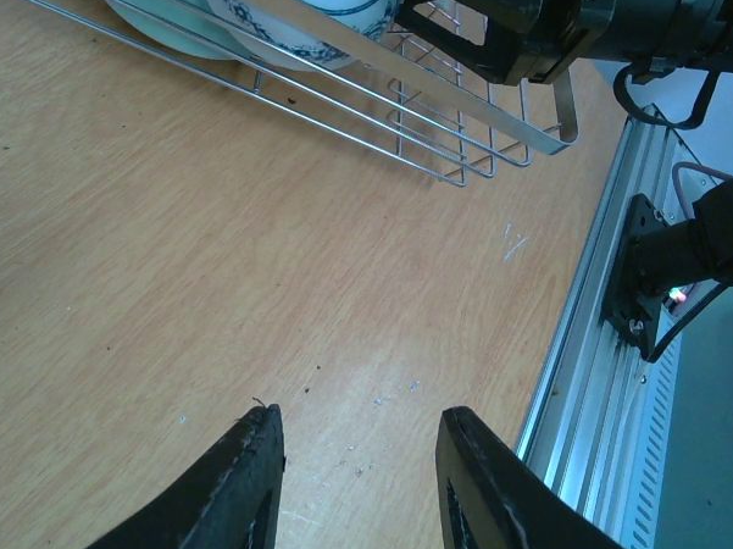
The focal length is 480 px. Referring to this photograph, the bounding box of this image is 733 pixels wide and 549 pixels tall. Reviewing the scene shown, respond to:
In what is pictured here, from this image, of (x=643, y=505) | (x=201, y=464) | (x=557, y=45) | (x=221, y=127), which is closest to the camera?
(x=201, y=464)

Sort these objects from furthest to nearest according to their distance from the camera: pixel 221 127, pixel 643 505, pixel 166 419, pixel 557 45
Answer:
pixel 643 505, pixel 221 127, pixel 166 419, pixel 557 45

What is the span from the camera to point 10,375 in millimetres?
206

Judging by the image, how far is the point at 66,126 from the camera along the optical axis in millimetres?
248

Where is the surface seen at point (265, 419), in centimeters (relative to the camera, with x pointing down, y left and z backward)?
(2.6, 1.8, -8.5)

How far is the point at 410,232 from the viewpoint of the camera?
1.182 feet

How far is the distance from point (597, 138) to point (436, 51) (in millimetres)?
257

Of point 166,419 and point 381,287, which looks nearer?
point 166,419

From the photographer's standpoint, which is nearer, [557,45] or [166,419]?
[557,45]

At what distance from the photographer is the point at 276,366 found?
273mm

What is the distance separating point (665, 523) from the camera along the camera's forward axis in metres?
0.41

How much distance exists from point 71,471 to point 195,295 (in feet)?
0.32

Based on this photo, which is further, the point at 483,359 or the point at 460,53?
the point at 483,359

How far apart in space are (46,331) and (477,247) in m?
0.30

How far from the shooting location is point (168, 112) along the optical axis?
282 millimetres

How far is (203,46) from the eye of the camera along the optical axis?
10.53 inches

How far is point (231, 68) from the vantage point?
1.035ft

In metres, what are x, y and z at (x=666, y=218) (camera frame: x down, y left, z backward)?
(-0.069, -0.373, -0.595)

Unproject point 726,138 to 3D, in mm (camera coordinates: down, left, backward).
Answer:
(-194, -514, -682)

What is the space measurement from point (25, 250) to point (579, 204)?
1.589ft

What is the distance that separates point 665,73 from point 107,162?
0.29 metres

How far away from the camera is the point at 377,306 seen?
324 millimetres

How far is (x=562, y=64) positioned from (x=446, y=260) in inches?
6.81
